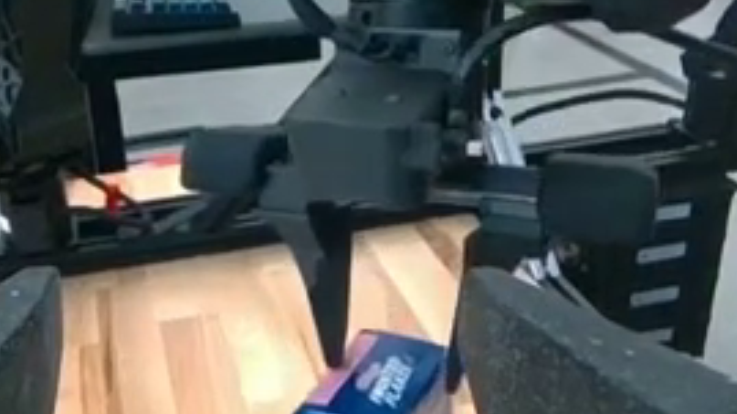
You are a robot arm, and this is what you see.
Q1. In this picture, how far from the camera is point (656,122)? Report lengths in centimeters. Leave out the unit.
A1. 93.7

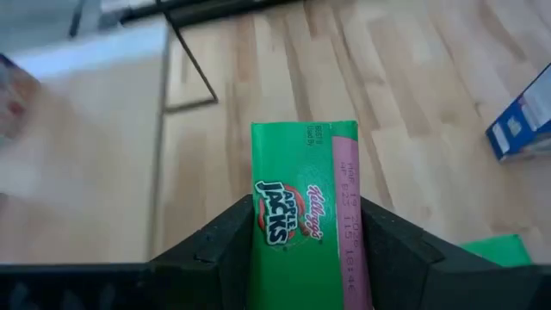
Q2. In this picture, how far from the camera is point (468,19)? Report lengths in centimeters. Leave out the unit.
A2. 40.3

